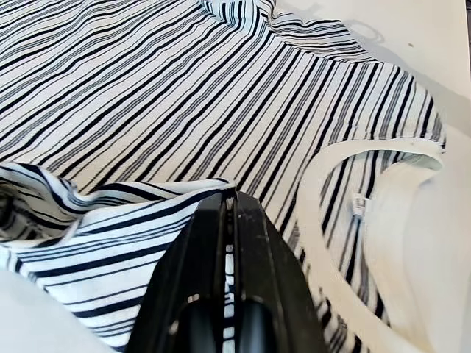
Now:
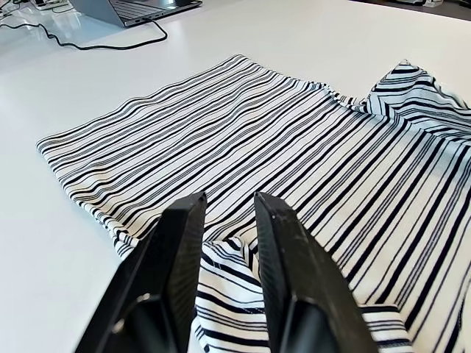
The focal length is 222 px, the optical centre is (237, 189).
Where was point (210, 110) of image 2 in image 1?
[45, 15]
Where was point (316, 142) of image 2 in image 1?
[182, 55]
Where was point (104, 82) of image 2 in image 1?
out of view
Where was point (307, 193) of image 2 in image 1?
[170, 108]
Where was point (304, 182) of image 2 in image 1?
[166, 97]
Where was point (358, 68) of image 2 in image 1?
out of view
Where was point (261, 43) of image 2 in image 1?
out of view
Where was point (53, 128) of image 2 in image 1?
out of view
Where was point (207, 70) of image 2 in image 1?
out of view
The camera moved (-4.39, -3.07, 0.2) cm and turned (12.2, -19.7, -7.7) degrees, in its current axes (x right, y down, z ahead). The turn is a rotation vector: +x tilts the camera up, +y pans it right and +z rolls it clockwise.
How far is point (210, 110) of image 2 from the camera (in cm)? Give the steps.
In image 1: (45, 15)
Lens distortion: too large to triangulate
Estimated depth ≈ 28.8 cm
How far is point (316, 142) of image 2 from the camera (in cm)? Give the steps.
In image 1: (182, 55)
Lens distortion: small
Without the rotation = (182, 55) rotated by (-12.2, 19.7, 7.7) degrees = (275, 114)
Parallax in x = 275 − 316 = -41 px
Pixels from centre = 275 − 237 = 38 px
Depth = (focal length × move right − pixels from centre × move ahead) / parallax = (222 × (-4.39) − 38 × 0.2) / (-41) = (-974.58 − 7.6) / (-41) = -982.18 / (-41) = 24.0 cm
